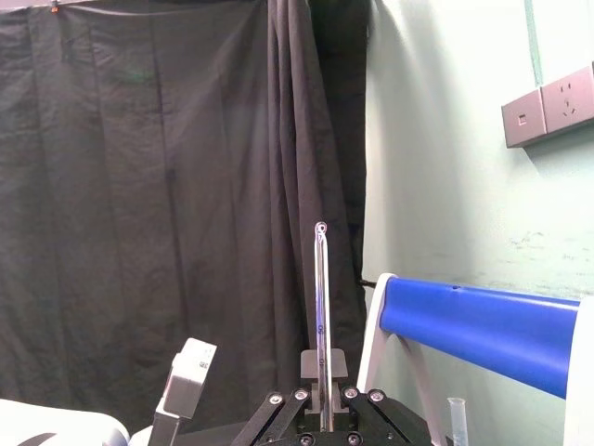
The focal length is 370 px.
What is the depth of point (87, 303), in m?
1.117
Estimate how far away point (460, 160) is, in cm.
89.0
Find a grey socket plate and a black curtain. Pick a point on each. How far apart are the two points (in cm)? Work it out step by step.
Grey socket plate: pixel (549, 104), depth ≈ 62.2 cm
Black curtain: pixel (140, 233), depth ≈ 113.5 cm
Gap in the image plane ≈ 95.4 cm
Depth gap = 113.5 - 62.2 = 51.3 cm
Distance = √(gap in the image plane² + depth gap²) = √(95.4² + 51.3²) = 108.3 cm
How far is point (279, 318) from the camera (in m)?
0.998
